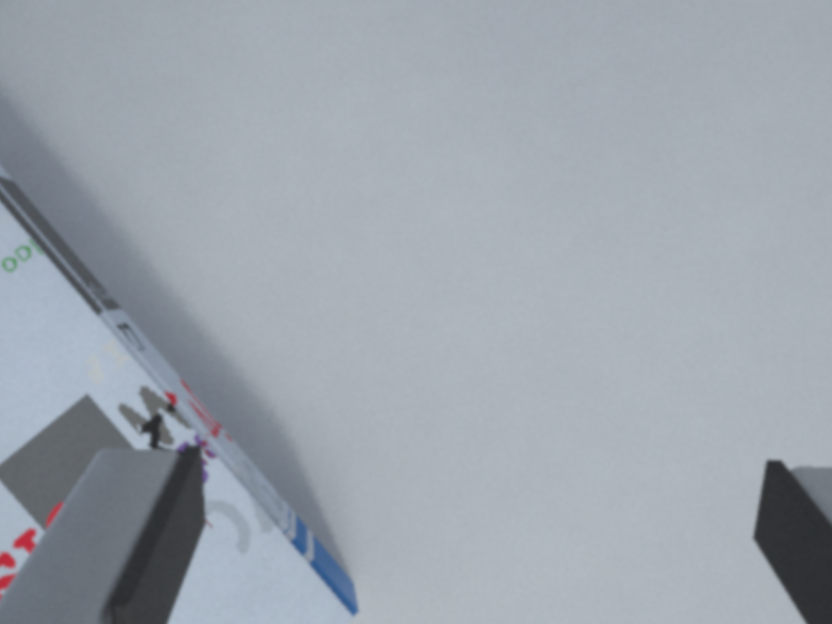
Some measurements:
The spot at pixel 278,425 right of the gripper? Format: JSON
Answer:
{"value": false}
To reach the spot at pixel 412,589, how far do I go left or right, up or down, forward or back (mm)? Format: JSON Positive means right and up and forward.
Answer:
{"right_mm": -8, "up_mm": -37, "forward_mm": 31}
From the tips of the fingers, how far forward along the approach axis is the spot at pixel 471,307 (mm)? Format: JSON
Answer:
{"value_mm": 47}
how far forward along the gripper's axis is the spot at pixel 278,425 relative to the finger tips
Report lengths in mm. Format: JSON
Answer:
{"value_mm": 37}
